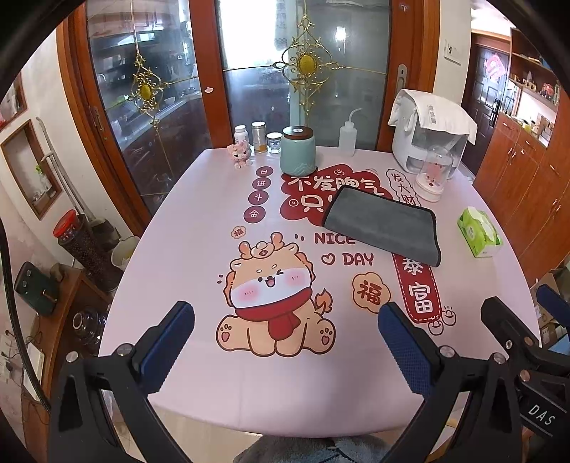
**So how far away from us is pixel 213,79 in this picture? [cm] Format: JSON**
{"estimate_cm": 61.6}

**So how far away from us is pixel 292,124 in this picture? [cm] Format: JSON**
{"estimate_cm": 78.2}

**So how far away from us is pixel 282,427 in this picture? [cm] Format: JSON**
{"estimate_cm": 25.1}

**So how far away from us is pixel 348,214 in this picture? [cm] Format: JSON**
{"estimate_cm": 51.6}

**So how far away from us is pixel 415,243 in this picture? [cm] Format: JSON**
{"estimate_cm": 44.7}

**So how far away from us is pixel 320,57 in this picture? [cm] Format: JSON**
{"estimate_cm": 55.9}

